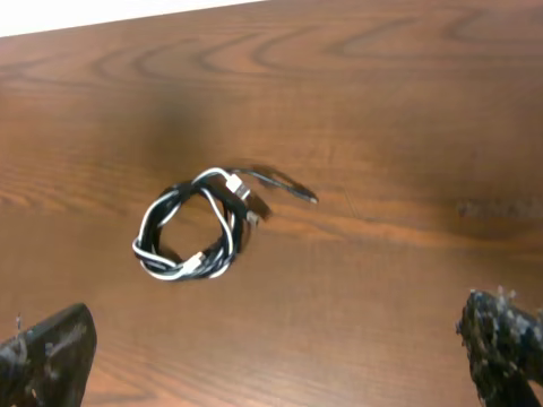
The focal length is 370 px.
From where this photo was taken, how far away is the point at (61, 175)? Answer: 52.3 cm.
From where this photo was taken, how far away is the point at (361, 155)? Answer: 39.5 cm.
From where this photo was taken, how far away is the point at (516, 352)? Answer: 7.4 cm.
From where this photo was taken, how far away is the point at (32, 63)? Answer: 66.2 cm.
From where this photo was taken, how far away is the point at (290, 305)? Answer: 35.7 cm.
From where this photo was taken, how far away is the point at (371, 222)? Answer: 36.4 cm.
